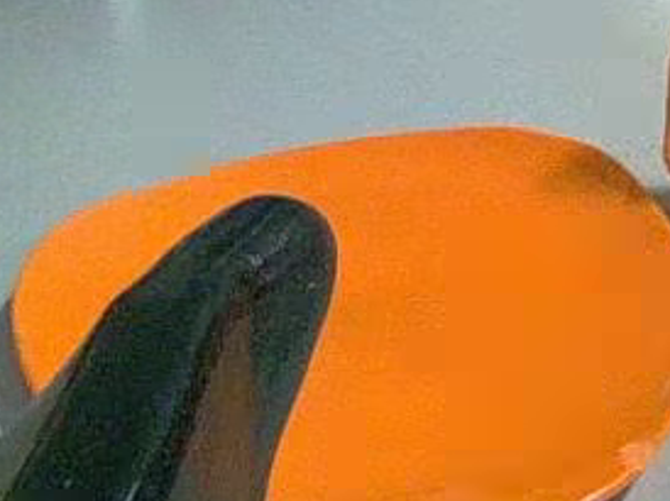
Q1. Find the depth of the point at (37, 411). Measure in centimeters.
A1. That's 7.3 cm.

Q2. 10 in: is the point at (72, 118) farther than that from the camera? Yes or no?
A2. Yes

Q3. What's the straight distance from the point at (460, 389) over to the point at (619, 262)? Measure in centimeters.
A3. I get 8.2 cm.

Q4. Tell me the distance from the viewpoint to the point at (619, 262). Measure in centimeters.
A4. It's roughly 34.2 cm from the lens.

